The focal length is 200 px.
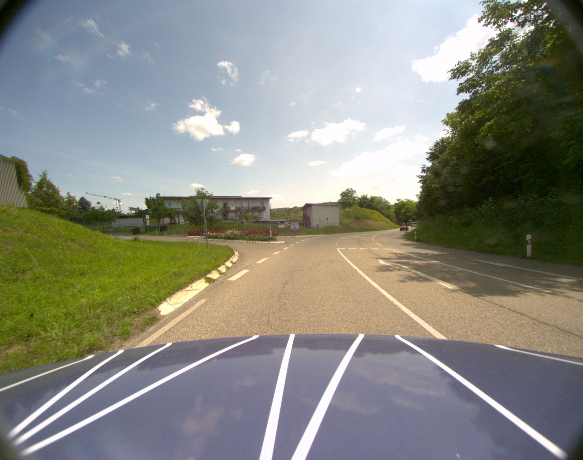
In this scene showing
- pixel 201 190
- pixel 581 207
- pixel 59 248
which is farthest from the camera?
pixel 201 190

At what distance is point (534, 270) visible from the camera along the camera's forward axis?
7133 mm

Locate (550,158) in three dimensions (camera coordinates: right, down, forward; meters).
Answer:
(13.68, -3.95, 10.86)

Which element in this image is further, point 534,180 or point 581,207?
point 534,180

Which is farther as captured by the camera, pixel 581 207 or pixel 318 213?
pixel 318 213

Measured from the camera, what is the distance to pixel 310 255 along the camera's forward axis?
1183 centimetres

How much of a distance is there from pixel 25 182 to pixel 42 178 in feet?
59.8

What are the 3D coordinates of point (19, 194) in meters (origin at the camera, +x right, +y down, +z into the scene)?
(-15.43, -2.11, 11.55)

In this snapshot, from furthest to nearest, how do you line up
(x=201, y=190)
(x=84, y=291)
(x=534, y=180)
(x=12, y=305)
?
(x=201, y=190), (x=534, y=180), (x=84, y=291), (x=12, y=305)

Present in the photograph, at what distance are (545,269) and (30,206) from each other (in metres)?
25.6

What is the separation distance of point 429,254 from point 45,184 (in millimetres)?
39116

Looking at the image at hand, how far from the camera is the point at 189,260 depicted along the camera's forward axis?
9.76 m

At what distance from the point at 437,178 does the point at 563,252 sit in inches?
516

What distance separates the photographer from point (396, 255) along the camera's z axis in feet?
38.2

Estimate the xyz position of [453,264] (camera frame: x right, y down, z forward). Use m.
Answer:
(6.66, 1.36, 8.49)

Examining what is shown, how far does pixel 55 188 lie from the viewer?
24272 millimetres

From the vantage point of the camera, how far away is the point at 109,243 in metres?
9.64

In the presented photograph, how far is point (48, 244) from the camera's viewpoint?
6522mm

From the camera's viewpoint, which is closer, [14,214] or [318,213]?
[14,214]

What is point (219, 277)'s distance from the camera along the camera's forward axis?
22.2 feet

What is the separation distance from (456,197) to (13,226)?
2743 cm

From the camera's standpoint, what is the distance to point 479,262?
29.9ft

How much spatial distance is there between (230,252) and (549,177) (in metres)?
18.5
